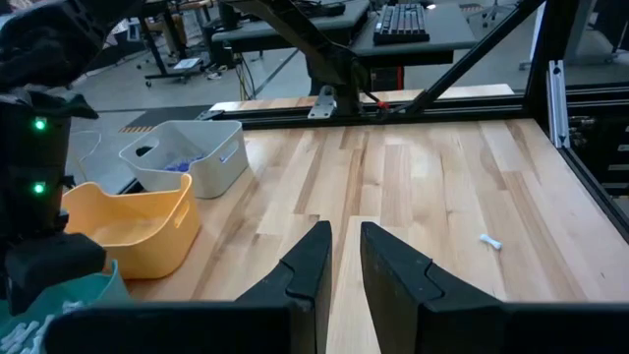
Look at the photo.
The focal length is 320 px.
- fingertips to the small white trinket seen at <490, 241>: 34.1 centimetres
